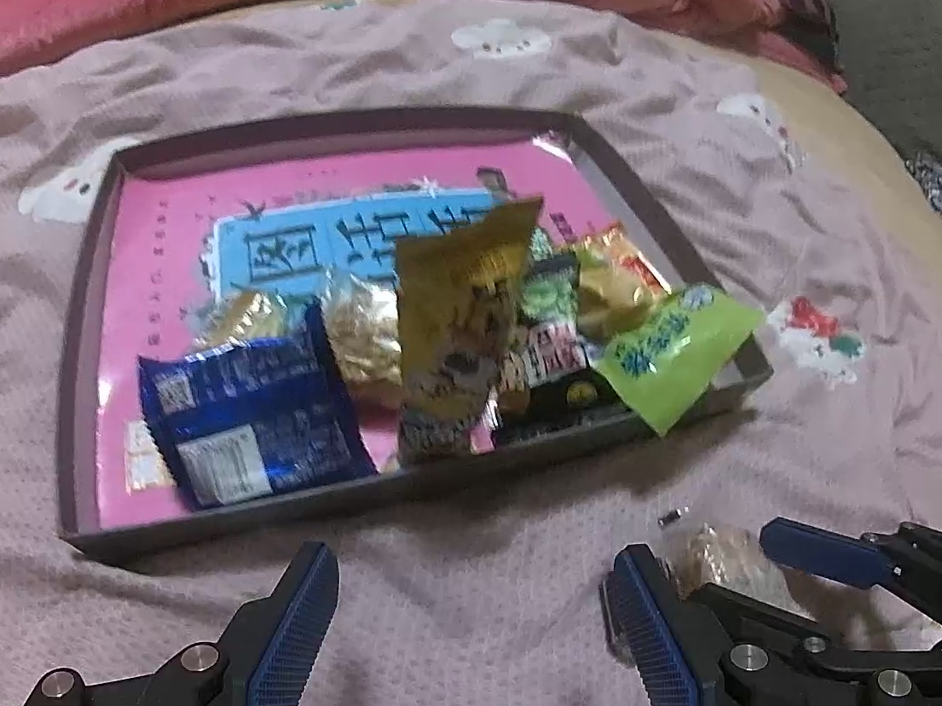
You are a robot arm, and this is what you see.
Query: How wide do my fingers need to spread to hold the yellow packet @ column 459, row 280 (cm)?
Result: 3.0cm
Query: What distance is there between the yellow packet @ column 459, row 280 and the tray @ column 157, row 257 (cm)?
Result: 19.1cm
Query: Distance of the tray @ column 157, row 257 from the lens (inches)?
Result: 8.6in
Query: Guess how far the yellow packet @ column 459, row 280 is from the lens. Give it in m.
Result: 0.122m
